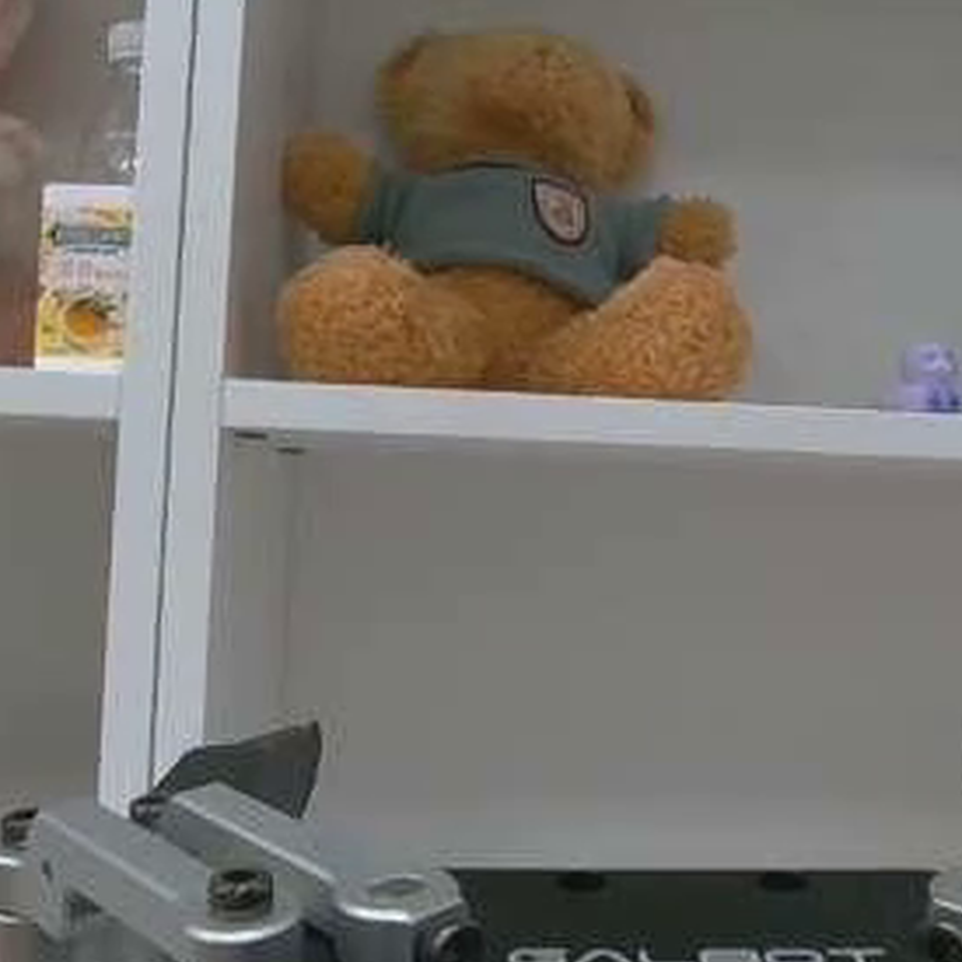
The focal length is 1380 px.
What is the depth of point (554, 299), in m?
0.655
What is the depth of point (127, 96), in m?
0.650
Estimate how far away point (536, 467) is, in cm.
77.5
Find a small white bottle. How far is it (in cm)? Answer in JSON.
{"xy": [82, 215], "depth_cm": 55.7}
